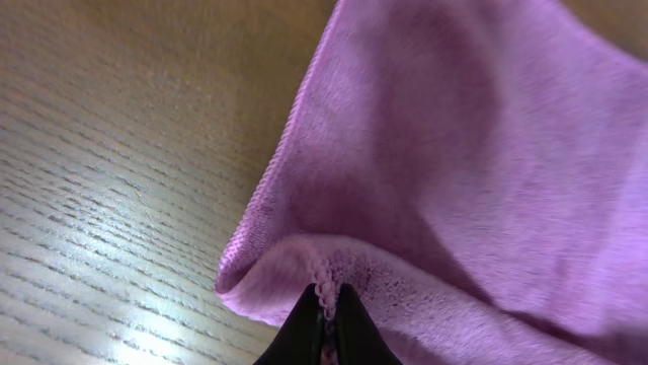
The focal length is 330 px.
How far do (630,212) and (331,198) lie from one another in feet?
0.529

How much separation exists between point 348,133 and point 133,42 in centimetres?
9.0

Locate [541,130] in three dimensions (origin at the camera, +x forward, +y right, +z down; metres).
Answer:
(0.162, 0.107, -0.026)

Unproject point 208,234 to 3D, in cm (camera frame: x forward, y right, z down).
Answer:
(13.4, -4.9, 2.1)

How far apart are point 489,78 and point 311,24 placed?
8.6 cm

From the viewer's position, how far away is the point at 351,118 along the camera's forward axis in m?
0.140

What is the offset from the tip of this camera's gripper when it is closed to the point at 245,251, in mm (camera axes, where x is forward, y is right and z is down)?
(34, -31, -7)

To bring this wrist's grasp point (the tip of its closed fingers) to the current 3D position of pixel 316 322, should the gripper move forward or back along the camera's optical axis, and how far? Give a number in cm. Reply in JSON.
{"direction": "back", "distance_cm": 2.5}

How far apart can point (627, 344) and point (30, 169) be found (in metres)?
0.286

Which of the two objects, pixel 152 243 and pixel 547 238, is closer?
pixel 152 243

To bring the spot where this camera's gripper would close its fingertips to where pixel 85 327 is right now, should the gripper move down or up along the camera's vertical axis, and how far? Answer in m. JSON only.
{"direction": "down", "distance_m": 0.023}

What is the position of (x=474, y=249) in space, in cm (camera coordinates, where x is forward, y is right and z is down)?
(15.7, 7.1, 3.2)

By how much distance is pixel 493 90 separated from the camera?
154mm

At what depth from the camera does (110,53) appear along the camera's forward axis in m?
0.121

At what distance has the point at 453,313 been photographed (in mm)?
152

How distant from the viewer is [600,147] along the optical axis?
170 mm

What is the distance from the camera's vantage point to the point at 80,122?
12.1 centimetres

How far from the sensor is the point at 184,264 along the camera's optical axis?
134 millimetres

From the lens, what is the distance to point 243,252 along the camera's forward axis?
129 mm

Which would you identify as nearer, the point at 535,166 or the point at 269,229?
the point at 269,229

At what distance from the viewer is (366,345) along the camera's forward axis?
0.060 metres

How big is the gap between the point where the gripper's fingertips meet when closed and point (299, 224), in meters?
0.046

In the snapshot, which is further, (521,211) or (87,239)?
(521,211)

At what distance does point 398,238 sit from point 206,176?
0.088 meters
